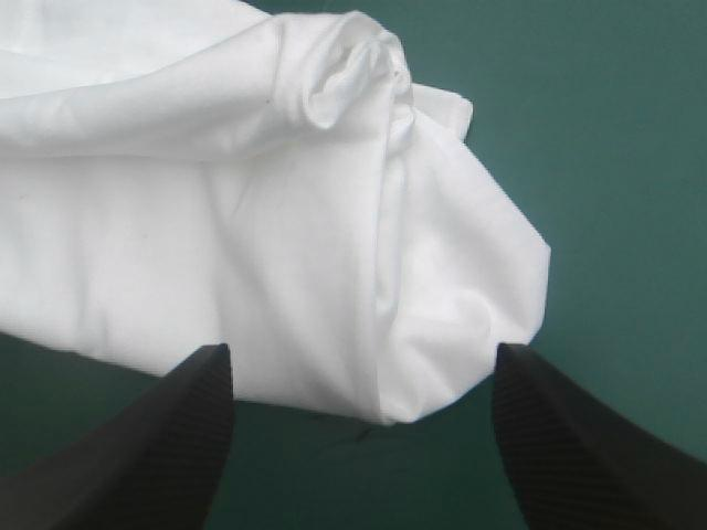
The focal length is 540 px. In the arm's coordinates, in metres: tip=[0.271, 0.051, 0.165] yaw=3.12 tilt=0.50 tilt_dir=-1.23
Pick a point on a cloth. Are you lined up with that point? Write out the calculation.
Cloth: at (232, 173)
Spot straight below the gripper: (392, 352)
Offset right in the image ≈ -0.063 m
Offset up in the image ≈ 0.065 m
Image right, in the arm's axes = (cos(yaw), sin(yaw)) = (cos(3.12), sin(3.12)) = (-1.000, 0.022)
Image up, in the arm's axes = (-sin(yaw), cos(yaw)) = (-0.022, -1.000)
Move = offset right × image right + offset up × image up = -0.063 × (-1.000, 0.022) + 0.065 × (-0.022, -1.000) = (0.062, -0.066) m
Target = tip + move = (0.271, 0.051) + (0.062, -0.066) = (0.333, -0.015) m
Length of the move = √(0.062² + (-0.066)²) = 0.091 m
Lined up (within 0.02 m)? 0.091 ≥ 0.02, so no
